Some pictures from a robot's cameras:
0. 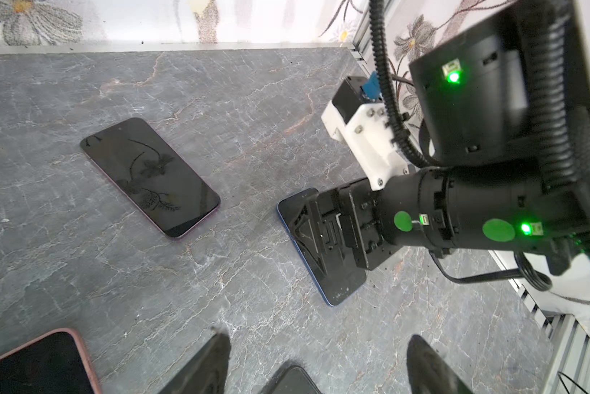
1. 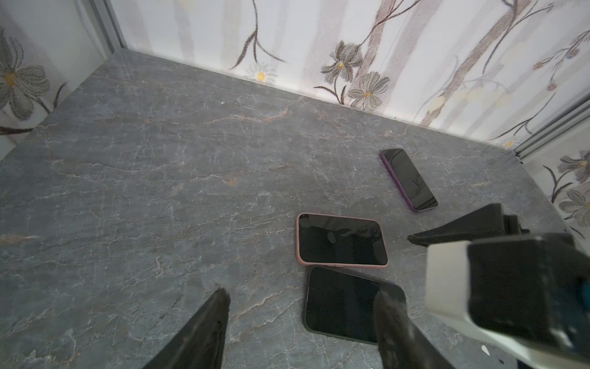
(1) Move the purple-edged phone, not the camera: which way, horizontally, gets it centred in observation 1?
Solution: left
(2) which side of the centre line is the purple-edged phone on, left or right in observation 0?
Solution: left
